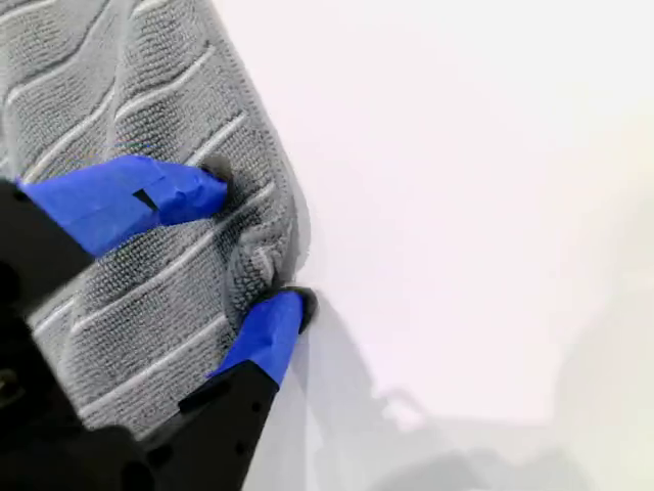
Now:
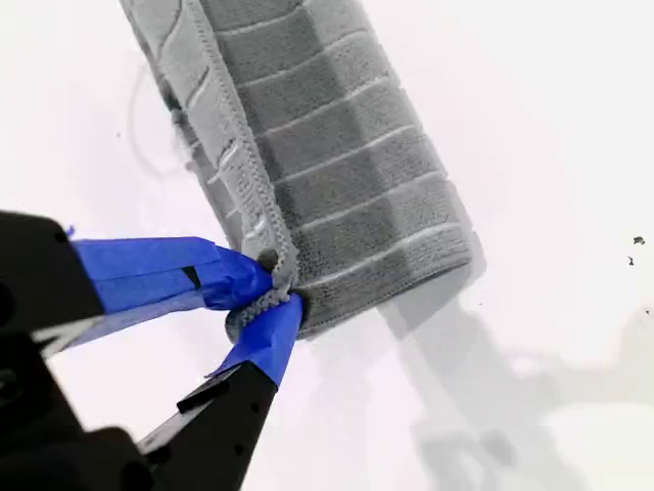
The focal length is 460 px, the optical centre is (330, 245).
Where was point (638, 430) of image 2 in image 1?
out of view
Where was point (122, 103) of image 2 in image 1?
out of view
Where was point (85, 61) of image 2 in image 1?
out of view
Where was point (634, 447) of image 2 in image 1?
out of view
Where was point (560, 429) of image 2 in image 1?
out of view
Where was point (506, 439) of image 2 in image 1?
out of view
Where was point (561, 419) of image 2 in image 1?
out of view
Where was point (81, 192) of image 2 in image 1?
out of view
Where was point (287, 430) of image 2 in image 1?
out of view
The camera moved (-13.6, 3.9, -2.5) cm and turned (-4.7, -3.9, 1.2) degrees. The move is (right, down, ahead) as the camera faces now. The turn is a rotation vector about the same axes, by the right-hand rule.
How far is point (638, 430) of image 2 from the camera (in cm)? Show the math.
In image 1: out of view, so can't triangulate
Depth: about 19.0 cm
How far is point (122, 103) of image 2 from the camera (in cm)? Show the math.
In image 1: out of view, so can't triangulate
Depth: about 33.6 cm
